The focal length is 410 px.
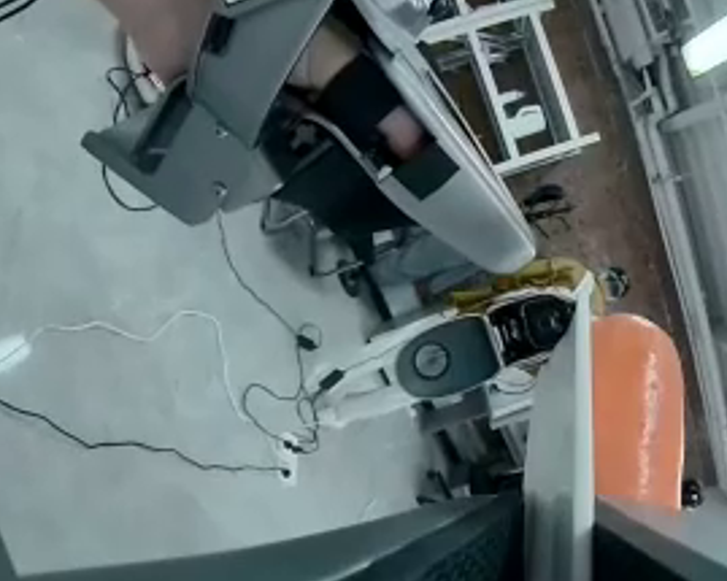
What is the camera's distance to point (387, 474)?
247.6 cm

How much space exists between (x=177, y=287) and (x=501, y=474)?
8.274 feet

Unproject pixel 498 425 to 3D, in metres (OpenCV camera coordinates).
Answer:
(0.812, 0.877, 2.435)

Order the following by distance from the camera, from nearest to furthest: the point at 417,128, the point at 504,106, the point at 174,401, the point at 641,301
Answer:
the point at 417,128, the point at 174,401, the point at 504,106, the point at 641,301

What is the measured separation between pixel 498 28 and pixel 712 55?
67.08 inches

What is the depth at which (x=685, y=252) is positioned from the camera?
2.319 m

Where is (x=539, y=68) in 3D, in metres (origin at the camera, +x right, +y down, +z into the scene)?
(1.092, -1.577, 2.450)

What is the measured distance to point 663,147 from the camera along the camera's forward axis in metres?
2.313

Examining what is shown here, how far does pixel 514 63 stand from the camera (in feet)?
8.818

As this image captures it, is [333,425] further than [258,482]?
Yes

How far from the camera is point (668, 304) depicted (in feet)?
9.005

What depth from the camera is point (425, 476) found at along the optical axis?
296.1 centimetres

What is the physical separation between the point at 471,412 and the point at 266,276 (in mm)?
1931

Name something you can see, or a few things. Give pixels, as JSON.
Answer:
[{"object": "carrot", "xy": [636, 409]}]

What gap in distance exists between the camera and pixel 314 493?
71.26 inches

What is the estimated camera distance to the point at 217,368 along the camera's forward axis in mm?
1634

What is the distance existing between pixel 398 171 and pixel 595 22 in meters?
3.604

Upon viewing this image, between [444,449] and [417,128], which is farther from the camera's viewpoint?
[444,449]
